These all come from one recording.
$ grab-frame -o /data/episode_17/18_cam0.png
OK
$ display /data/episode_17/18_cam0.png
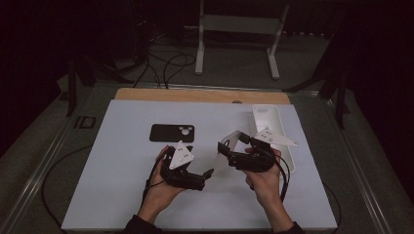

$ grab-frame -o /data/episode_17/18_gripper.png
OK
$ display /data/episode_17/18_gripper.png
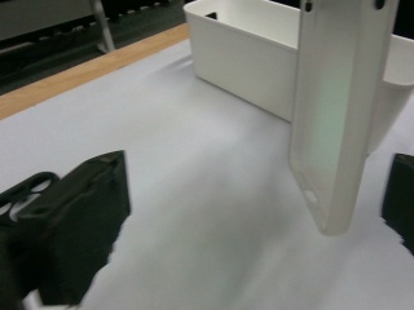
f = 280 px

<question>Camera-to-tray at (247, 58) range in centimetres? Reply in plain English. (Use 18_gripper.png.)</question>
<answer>31.7 centimetres from the camera.</answer>
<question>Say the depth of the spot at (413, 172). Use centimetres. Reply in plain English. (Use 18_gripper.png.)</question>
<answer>Depth: 7.2 centimetres.</answer>
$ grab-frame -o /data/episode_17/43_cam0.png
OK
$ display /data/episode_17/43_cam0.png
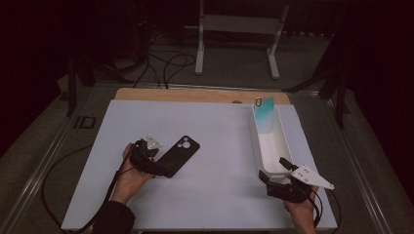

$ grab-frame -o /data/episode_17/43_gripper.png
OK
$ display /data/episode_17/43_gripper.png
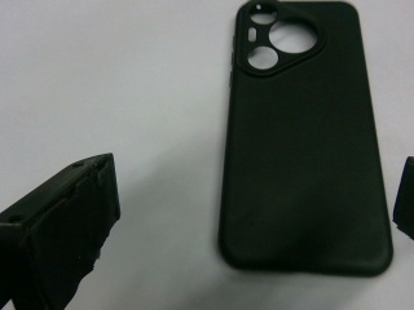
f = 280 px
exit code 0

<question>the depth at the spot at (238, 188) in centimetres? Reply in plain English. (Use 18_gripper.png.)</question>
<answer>Somewhere near 27.1 centimetres.</answer>
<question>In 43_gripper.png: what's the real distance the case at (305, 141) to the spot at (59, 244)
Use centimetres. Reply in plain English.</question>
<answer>About 11.5 centimetres, straight-line.</answer>
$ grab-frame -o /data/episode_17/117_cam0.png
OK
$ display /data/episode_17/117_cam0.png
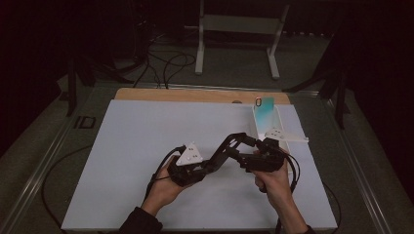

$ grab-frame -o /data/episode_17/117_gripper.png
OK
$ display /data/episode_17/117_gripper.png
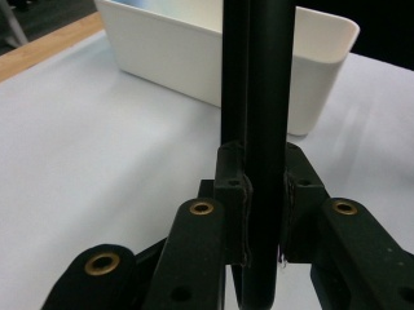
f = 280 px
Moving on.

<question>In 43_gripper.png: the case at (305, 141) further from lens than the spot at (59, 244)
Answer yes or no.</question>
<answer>yes</answer>
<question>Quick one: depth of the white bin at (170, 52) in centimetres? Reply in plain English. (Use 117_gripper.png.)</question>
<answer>30.4 centimetres or so.</answer>
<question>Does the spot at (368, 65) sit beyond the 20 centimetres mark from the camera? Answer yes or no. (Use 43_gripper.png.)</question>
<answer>no</answer>
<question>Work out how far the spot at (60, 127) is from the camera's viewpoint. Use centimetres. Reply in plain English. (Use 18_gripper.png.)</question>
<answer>34.7 centimetres.</answer>
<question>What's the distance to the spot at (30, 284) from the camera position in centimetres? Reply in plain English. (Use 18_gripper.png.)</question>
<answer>That's 6.0 centimetres.</answer>
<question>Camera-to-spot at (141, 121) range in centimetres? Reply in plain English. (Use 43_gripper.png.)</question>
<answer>Estimated at 16.8 centimetres.</answer>
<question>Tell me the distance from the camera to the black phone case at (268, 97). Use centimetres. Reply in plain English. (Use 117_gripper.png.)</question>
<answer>Around 7.7 centimetres.</answer>
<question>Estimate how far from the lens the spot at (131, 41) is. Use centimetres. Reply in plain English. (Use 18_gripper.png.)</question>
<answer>Approximately 195.7 centimetres.</answer>
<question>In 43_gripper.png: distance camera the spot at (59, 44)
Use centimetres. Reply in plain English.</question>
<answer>Depth: 20.1 centimetres.</answer>
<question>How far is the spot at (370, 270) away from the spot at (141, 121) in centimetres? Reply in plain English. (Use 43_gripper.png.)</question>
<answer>My estimate is 13.9 centimetres.</answer>
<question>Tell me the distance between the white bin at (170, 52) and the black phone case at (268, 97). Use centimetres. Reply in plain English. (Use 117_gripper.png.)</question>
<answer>Straight line: 25.2 centimetres.</answer>
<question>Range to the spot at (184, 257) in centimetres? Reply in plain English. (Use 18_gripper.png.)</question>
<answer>Roughly 22.5 centimetres from the viewpoint.</answer>
